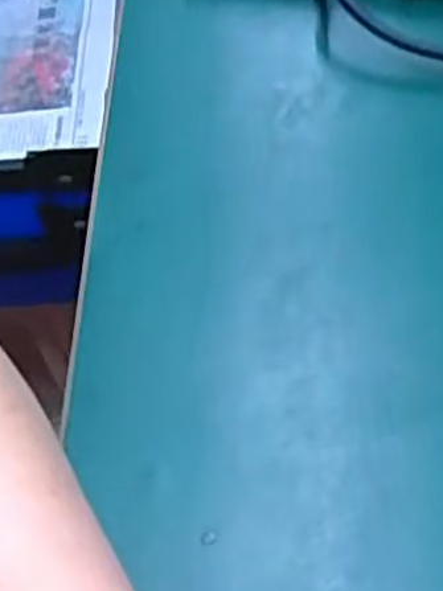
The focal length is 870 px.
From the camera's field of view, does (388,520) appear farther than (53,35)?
No

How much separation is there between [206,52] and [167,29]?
33mm

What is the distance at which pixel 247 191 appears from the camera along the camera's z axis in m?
0.410

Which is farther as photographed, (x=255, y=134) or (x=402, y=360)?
(x=255, y=134)

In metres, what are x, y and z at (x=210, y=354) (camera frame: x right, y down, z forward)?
(-0.004, 0.025, 0.361)

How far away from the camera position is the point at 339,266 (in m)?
0.383

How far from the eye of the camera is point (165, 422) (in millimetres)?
344

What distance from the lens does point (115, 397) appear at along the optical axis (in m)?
0.356

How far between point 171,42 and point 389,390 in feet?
0.783

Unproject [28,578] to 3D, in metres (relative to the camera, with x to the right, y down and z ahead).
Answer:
(-0.049, 0.072, 0.226)

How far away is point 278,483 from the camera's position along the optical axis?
0.328m

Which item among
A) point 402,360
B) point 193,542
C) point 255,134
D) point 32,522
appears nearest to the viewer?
point 32,522

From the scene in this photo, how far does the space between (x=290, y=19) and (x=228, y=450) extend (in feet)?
0.810

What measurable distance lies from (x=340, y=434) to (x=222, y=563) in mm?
67

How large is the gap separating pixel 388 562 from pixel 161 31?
1.028 ft

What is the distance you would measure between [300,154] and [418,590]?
21.2 cm

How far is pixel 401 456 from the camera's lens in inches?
13.01

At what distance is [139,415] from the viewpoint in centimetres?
34.8

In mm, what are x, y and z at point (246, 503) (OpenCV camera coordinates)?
(10, 77, 323)

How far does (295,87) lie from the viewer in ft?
1.434

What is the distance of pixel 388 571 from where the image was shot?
30.6 cm

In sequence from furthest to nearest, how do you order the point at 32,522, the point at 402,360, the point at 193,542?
the point at 402,360, the point at 193,542, the point at 32,522

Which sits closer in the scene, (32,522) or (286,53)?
(32,522)
